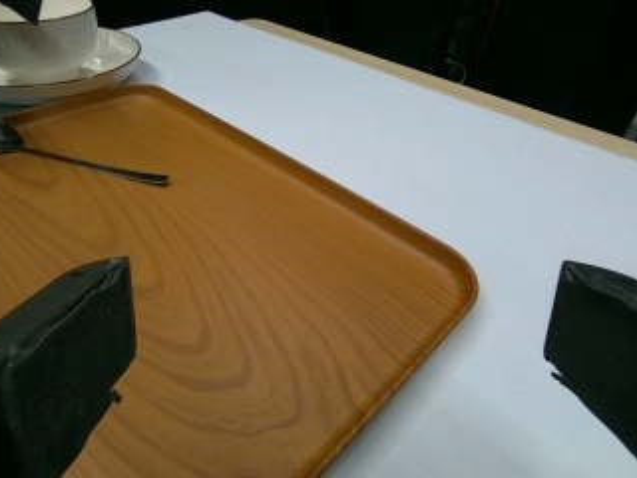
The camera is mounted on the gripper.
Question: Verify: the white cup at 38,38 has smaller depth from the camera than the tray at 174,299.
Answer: no

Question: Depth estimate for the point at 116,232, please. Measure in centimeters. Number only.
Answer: 26.9

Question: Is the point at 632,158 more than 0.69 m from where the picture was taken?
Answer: no

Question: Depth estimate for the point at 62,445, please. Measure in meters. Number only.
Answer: 0.064

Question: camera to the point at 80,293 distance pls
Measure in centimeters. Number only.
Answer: 6.9

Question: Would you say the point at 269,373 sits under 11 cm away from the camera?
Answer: no

